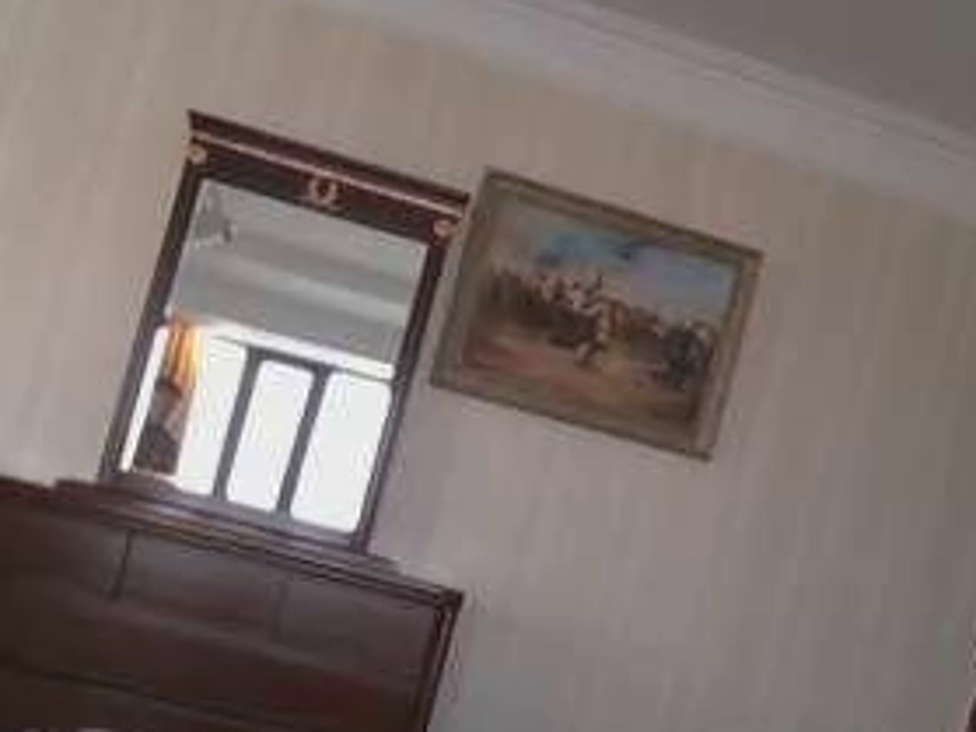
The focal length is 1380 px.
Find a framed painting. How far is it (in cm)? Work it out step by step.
Location: (596, 316)
Opposite edges: (460, 276), (737, 353)
Span in the image = sqrt((737 - 460)^2 + (353 - 276)^2) = 288 px
Actual span: about 80.4 cm
Distance = focal length * actual span / span in the image = 1380 * 80.4 / 288 = 385.3 cm
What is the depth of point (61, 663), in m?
3.091
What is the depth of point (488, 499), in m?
3.766
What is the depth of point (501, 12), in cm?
377.2
